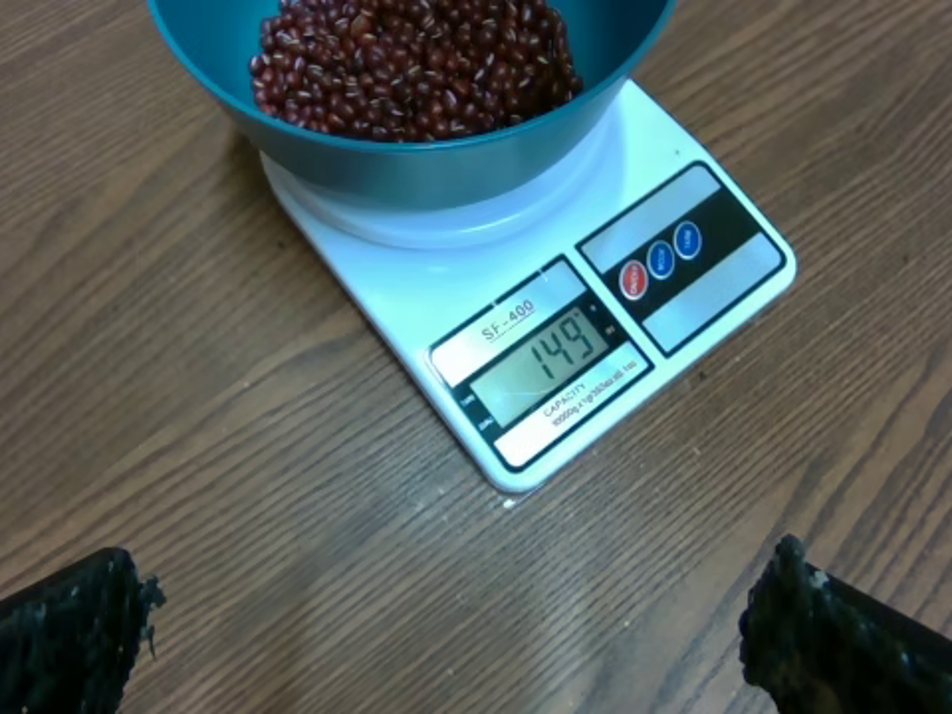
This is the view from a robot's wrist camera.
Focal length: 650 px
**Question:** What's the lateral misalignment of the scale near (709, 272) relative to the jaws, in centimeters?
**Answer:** right by 9.8 centimeters

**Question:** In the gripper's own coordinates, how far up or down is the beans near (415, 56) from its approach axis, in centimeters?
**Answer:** up by 6.8 centimeters

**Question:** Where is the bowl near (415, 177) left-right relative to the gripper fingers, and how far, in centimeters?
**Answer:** left by 1.2 centimeters

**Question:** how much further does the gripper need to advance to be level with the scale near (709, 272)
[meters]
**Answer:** 0.170 meters

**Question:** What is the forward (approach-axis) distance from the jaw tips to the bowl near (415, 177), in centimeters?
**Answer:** 12.2 centimeters

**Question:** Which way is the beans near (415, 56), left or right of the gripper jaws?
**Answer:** left

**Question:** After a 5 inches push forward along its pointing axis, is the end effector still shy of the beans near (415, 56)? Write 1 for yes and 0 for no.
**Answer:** 1

